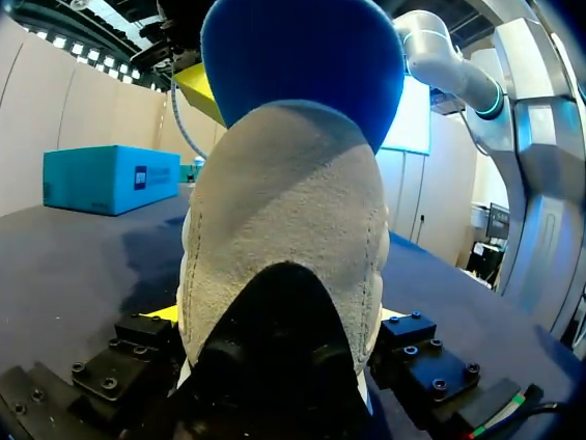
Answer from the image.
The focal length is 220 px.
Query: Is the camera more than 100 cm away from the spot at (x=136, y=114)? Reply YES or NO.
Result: YES
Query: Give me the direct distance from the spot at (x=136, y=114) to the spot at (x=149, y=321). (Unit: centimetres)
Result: 289.0 cm
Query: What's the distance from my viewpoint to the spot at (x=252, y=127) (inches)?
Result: 2.7 in
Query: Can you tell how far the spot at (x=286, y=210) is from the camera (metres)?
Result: 0.066 m
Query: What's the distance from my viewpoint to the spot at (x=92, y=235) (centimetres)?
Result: 22.1 cm
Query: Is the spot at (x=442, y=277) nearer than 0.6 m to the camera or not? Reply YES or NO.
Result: YES
